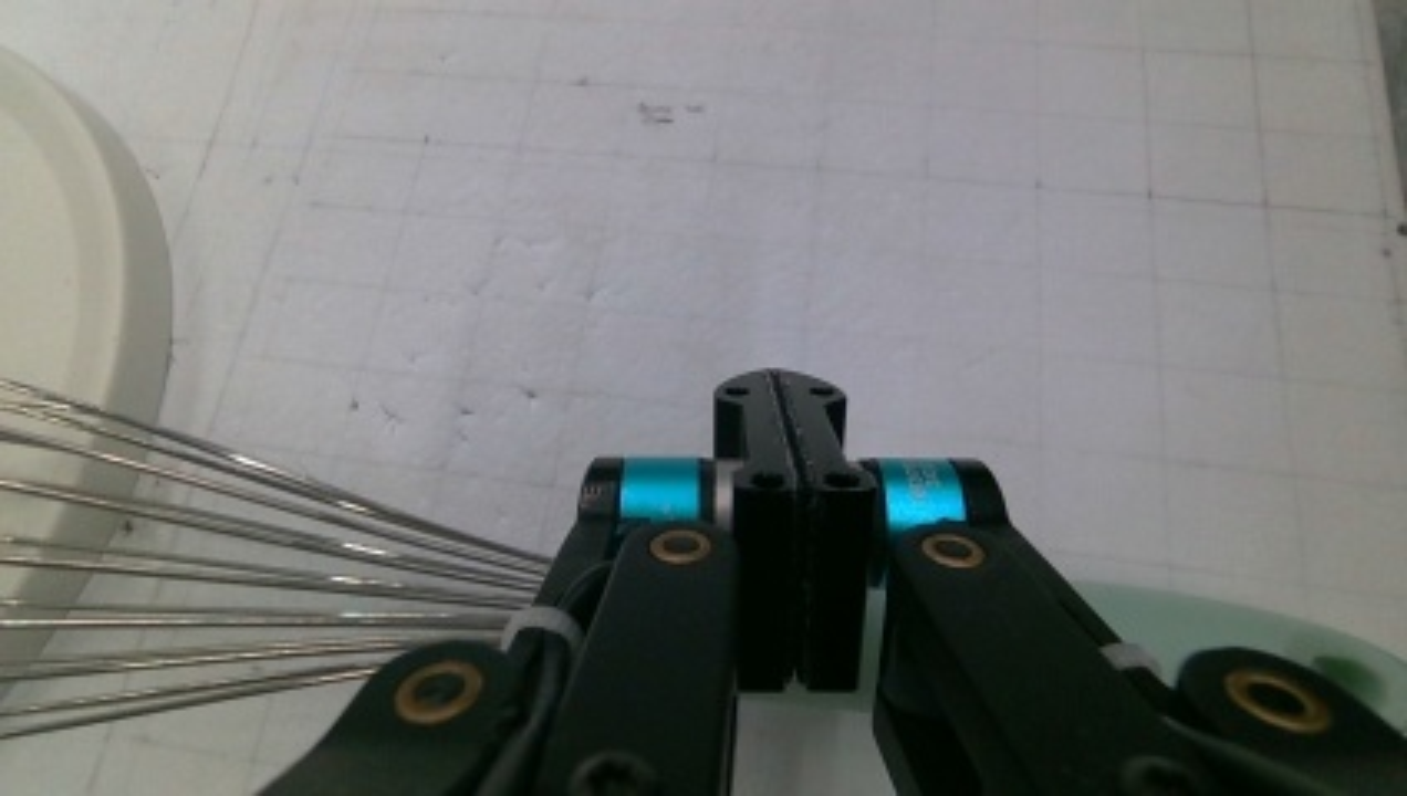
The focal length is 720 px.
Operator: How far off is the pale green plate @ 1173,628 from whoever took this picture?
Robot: Somewhere near 13.1 centimeters.
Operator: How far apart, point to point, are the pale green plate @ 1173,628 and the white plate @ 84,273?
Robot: Around 23.4 centimeters, point to point.
